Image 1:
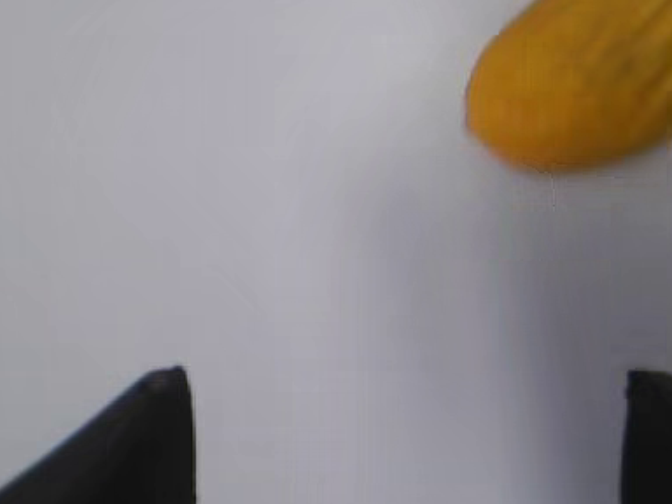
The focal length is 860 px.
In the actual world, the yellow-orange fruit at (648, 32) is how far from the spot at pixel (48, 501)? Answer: approximately 19 cm
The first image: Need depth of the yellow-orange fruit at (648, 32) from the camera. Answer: approximately 22 cm
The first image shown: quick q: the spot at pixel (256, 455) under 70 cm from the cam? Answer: yes
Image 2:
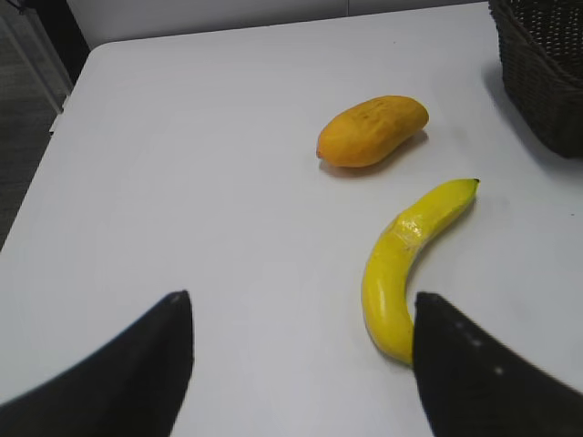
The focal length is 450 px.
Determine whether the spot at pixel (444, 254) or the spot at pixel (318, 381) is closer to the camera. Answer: the spot at pixel (318, 381)
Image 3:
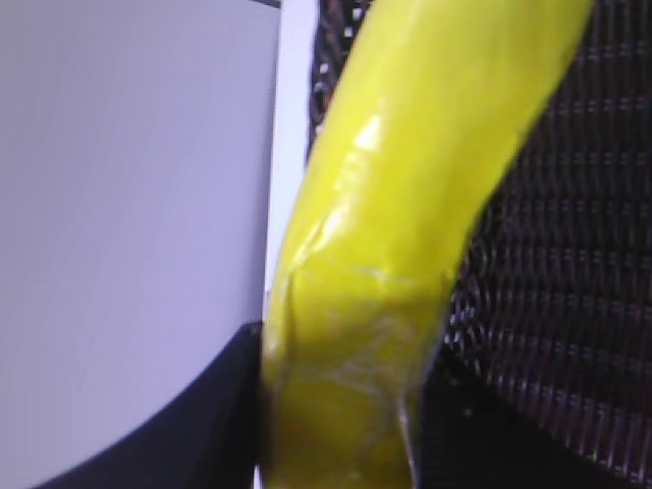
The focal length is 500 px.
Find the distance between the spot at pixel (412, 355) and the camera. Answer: approximately 9 cm
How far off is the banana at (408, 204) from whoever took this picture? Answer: approximately 9 cm
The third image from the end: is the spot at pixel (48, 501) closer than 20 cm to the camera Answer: yes
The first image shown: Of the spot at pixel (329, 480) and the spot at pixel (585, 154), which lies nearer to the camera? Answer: the spot at pixel (585, 154)
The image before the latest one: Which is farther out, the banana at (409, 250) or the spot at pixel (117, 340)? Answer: the banana at (409, 250)
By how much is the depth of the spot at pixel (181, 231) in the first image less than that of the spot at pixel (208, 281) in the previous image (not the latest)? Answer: 6 cm
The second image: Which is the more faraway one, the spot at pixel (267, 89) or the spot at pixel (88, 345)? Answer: the spot at pixel (267, 89)
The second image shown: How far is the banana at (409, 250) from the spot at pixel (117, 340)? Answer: approximately 28 cm
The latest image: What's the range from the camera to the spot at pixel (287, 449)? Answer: approximately 10 cm
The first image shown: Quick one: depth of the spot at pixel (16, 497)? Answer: approximately 9 cm
